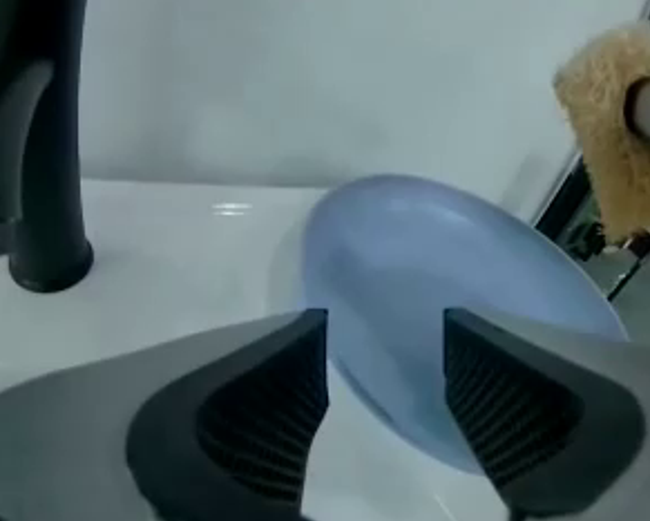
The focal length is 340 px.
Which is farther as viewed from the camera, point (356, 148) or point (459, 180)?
point (459, 180)

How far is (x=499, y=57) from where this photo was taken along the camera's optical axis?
0.885 feet

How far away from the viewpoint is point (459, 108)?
30.2cm

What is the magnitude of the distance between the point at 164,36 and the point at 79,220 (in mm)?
123

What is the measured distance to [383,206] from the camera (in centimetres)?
26.5

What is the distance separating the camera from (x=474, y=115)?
31.6 centimetres

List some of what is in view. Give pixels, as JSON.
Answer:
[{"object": "round pale-blue plate", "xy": [421, 256]}]

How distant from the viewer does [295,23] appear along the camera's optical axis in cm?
19.7

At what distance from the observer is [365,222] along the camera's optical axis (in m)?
0.26

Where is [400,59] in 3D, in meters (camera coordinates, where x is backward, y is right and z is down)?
(-0.243, 0.061, -0.167)

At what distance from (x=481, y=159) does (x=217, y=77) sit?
0.32 metres

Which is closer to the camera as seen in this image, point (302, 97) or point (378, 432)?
point (378, 432)

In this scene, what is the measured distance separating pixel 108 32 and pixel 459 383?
257 mm

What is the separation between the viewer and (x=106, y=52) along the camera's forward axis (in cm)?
17.2

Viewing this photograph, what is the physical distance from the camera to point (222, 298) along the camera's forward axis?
0.665 ft

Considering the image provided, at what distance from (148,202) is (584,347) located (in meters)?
0.24

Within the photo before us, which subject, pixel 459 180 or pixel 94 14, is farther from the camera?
pixel 459 180

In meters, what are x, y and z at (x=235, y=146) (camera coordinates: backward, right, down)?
(-0.255, -0.072, -0.086)
